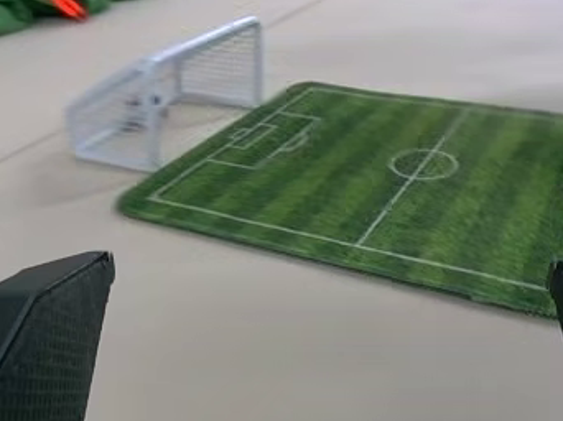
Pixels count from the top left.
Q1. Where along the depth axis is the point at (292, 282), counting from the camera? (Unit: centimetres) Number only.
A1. 24.3

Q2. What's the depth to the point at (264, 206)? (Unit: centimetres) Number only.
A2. 28.8

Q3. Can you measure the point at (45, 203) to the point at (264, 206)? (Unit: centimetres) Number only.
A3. 10.6

